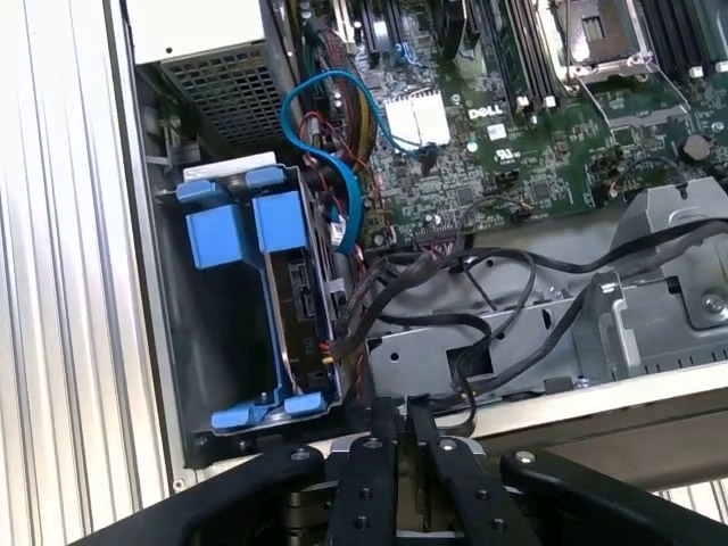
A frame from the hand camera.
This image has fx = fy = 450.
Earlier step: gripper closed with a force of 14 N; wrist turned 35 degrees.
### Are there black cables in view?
Yes, several.

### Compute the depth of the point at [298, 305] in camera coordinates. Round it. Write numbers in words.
twenty-one centimetres

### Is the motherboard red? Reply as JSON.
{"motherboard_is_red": false, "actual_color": "green"}

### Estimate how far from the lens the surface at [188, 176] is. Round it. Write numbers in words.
twenty-one centimetres

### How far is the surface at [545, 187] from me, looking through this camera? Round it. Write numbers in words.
thirty-five centimetres

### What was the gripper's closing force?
The gripper closed with a force of 14 N.

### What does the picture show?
A black gripper is held over an open computer case with a green circuit board, cables and a drive bay with blue plastic parts.

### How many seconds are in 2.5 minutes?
There are 150 seconds in 2.5 minutes.

